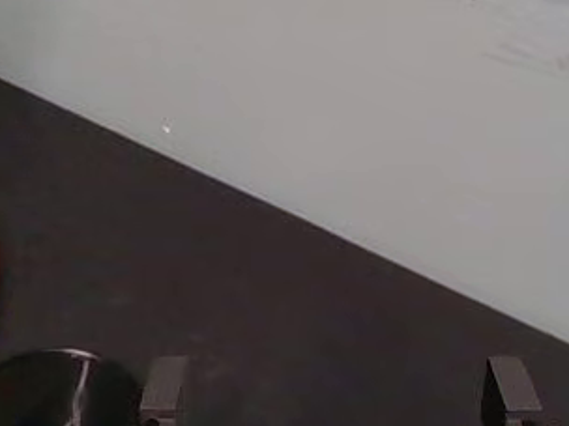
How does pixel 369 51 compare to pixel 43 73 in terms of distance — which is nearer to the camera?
pixel 369 51

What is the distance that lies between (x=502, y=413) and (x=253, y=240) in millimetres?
291

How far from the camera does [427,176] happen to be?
1.427 feet

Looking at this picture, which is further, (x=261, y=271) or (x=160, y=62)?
(x=160, y=62)

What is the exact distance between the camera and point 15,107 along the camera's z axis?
0.508 m

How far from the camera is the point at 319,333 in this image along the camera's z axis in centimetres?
39.2

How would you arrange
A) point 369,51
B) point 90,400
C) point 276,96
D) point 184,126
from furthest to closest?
point 184,126 → point 276,96 → point 369,51 → point 90,400

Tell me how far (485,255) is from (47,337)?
0.250 metres

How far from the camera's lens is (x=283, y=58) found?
44.1 centimetres

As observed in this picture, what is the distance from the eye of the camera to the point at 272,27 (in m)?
0.434

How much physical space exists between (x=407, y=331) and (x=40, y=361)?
0.696 feet

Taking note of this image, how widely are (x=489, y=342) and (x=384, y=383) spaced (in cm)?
8.2

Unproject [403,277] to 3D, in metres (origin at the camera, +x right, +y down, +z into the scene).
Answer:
(0.073, 0.039, 0.452)

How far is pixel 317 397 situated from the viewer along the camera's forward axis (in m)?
0.356

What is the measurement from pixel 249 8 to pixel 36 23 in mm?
167

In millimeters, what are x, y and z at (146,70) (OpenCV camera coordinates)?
(-91, -95, 486)

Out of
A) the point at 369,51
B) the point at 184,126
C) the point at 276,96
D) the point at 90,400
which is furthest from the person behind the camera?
the point at 184,126

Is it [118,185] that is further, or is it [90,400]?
[118,185]

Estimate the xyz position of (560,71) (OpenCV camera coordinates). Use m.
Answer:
(0.145, -0.074, 0.376)

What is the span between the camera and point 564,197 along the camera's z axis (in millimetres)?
405

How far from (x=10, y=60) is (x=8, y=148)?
0.101 metres

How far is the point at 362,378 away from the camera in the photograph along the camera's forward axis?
37.4 centimetres

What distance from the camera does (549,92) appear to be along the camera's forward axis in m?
0.383
